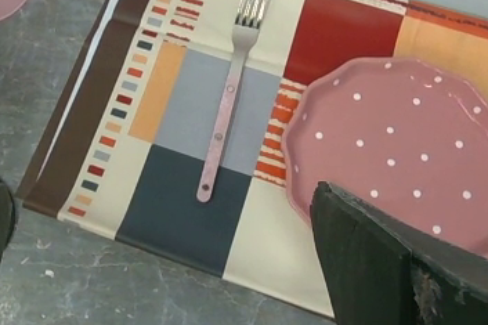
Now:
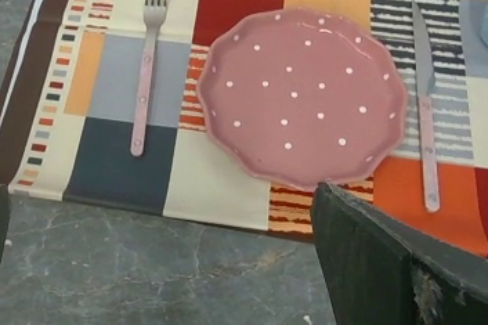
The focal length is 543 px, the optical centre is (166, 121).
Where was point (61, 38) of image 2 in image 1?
[136, 43]
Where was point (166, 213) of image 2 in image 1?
[225, 276]
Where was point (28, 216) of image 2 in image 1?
[74, 248]
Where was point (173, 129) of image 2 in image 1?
[247, 176]
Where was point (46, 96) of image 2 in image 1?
[111, 110]
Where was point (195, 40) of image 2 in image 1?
[287, 74]
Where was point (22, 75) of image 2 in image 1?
[88, 80]
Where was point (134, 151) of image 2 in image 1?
[201, 196]
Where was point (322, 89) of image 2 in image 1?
[424, 161]
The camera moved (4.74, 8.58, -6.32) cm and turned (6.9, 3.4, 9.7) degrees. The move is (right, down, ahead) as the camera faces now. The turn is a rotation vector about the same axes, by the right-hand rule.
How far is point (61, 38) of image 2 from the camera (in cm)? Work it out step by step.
Same point in image 1: (136, 43)
Lens distortion: small
With the camera's turn undone = (136, 43) rotated by (-6.9, -3.4, -9.7) degrees = (97, 117)
Parallax in y = 117 - 38 = 79 px
Pixels from centre = 117 - 121 = -4 px
Depth = (focal length × move down - pixels from centre × move ahead) / parallax = (543 × 8.58 - (-4) × (-6.32)) / 79 = (4658.94 - 25.28) / 79 = 4633.66 / 79 = 58.7 cm
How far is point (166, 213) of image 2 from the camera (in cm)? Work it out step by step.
Same point in image 1: (225, 276)
Lens distortion: small
With the camera's turn undone = (225, 276) rotated by (-6.9, -3.4, -9.7) degrees = (226, 338)
Parallax in y = 338 - 213 = 125 px
Pixels from centre = 338 - 121 = 217 px
Depth = (focal length × move down - pixels from centre × move ahead) / parallax = (543 × 8.58 - 217 × (-6.32)) / 125 = (4658.94 - (-1371.44)) / 125 = 6030.38 / 125 = 48.2 cm
